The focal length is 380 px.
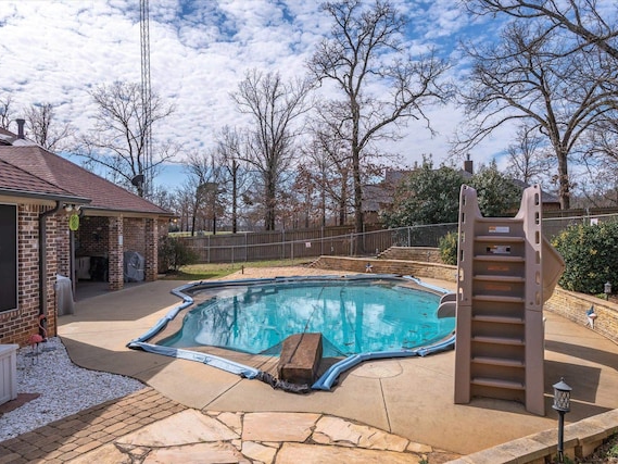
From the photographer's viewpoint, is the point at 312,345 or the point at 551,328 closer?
the point at 312,345

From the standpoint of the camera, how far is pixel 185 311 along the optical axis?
924cm

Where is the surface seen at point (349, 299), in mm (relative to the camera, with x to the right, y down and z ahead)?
(1258, 2093, 11891)

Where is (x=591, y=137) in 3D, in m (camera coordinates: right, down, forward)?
(14.73, -4.92, 19.51)

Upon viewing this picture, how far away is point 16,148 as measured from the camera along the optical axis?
466 inches

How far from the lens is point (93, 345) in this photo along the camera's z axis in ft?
21.1

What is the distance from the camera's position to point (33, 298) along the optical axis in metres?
6.42

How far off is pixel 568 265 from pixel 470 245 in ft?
16.3

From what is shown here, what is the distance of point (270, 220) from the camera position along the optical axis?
96.8 feet

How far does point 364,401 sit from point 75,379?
141 inches

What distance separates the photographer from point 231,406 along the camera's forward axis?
13.3ft

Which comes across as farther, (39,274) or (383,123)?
(383,123)

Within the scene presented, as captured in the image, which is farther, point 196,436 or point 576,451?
point 196,436

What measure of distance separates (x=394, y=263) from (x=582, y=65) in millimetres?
8780

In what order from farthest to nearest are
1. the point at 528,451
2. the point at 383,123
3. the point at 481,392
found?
1. the point at 383,123
2. the point at 481,392
3. the point at 528,451

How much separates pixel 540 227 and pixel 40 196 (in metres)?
7.01

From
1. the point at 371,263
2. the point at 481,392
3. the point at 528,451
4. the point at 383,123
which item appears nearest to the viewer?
the point at 528,451

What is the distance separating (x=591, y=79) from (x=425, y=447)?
11.2 meters

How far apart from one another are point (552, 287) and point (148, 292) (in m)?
10.5

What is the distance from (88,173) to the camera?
14.0 meters

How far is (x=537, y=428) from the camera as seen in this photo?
11.5 feet

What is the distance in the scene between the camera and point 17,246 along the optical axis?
20.2 ft

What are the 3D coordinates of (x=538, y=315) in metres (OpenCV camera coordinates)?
(2.40, 0.88, 3.94)
